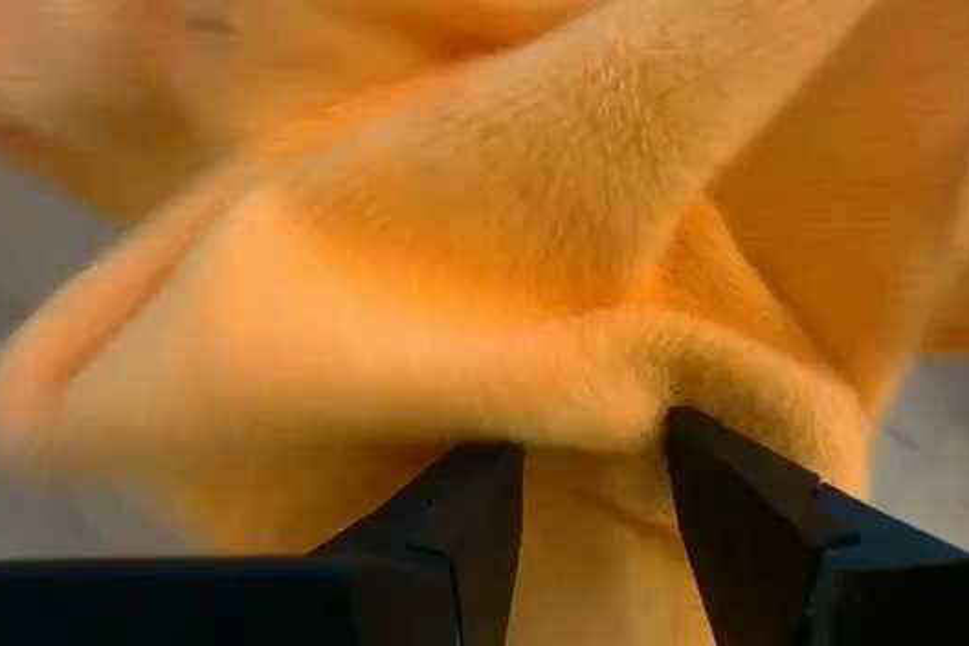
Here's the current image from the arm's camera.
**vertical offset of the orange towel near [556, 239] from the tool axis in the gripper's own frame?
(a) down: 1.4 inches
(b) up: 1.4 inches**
b

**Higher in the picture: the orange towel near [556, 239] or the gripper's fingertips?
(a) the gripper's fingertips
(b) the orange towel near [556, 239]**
b

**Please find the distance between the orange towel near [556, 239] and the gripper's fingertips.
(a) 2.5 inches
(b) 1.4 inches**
b

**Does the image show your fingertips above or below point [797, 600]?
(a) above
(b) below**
a

